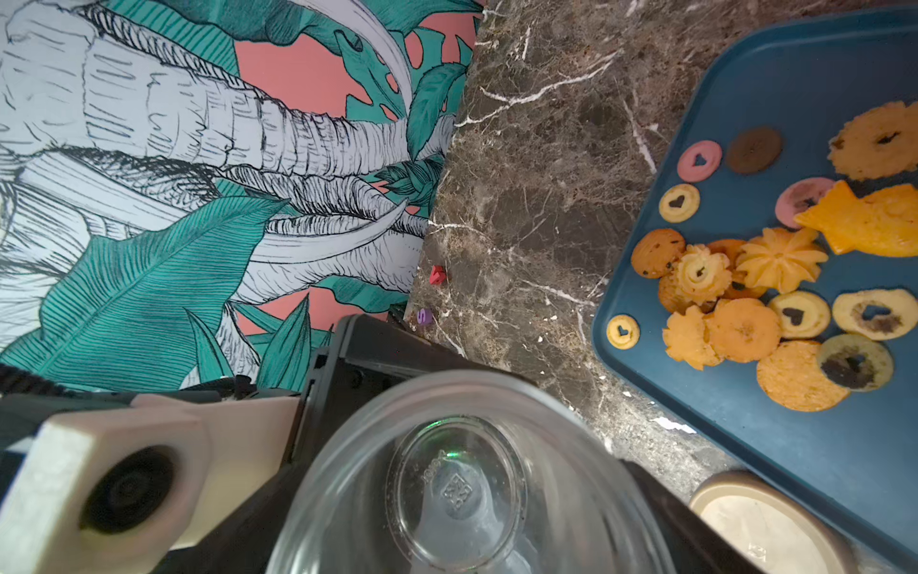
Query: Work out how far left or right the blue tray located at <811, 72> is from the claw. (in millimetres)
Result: right by 242
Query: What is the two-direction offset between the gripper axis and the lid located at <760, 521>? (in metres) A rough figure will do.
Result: right by 0.21, down by 0.14
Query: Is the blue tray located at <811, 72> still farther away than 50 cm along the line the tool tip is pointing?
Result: No.
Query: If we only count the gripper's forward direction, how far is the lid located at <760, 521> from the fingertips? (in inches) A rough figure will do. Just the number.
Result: 3
